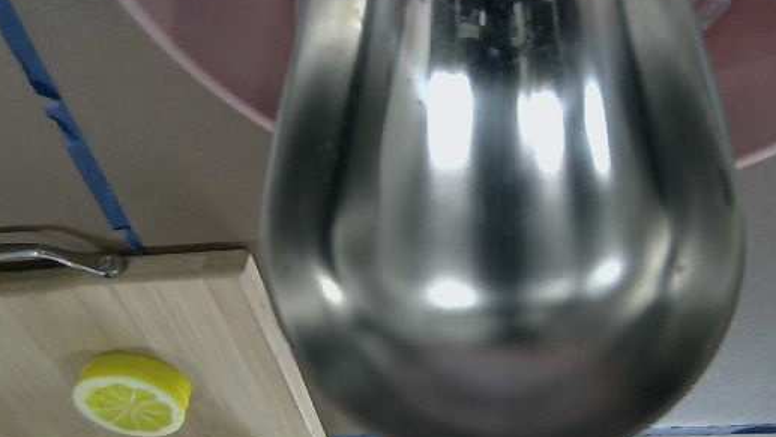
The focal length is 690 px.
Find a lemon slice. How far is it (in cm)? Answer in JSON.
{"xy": [134, 395], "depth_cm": 37.2}
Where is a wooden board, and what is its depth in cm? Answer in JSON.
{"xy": [191, 310], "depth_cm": 34.7}
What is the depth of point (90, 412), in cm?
38.4
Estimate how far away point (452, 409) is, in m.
0.127
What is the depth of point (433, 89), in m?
0.126
